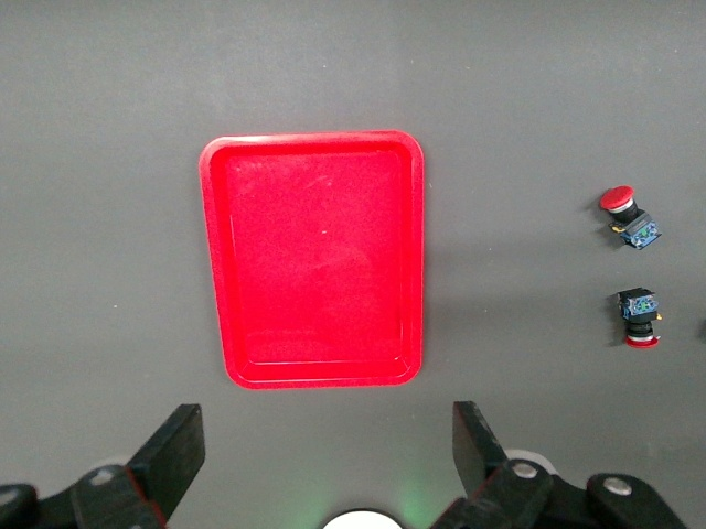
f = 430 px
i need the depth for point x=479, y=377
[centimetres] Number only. 60.9
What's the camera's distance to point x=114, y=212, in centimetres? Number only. 53.9
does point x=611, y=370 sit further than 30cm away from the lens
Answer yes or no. Yes.
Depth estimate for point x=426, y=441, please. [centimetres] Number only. 63.6
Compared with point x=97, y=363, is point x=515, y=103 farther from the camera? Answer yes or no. No.
